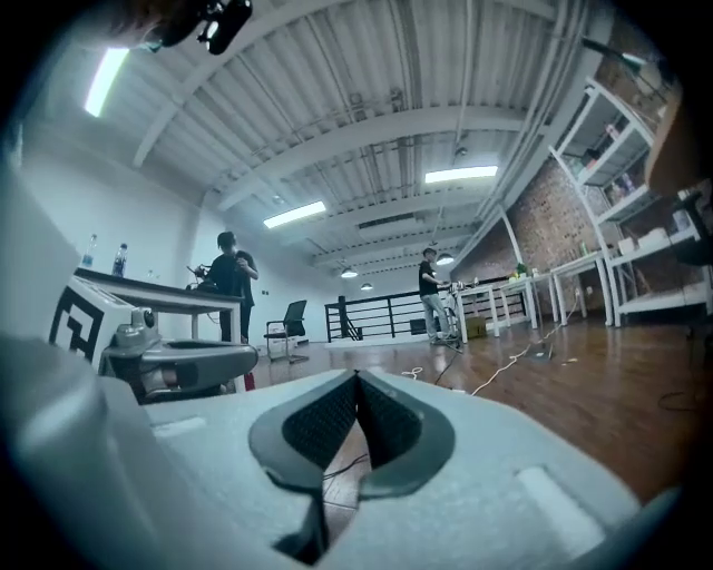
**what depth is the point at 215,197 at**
2.22m.

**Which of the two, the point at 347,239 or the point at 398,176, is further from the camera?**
The point at 347,239.

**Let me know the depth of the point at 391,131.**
1.60m.

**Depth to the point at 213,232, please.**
2.24m.

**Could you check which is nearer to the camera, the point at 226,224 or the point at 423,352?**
The point at 423,352.

